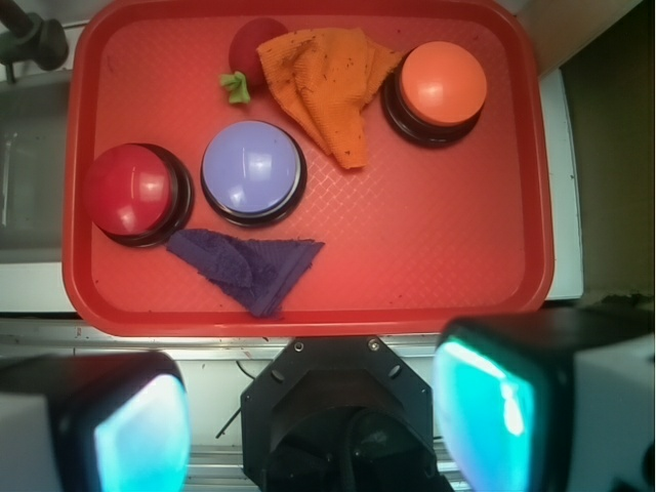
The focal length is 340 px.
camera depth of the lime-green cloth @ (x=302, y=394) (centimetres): No lime-green cloth visible.
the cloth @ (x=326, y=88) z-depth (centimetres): 26.6
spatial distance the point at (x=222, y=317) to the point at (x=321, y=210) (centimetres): 12.2
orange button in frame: Yep.
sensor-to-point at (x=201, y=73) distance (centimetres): 29.8
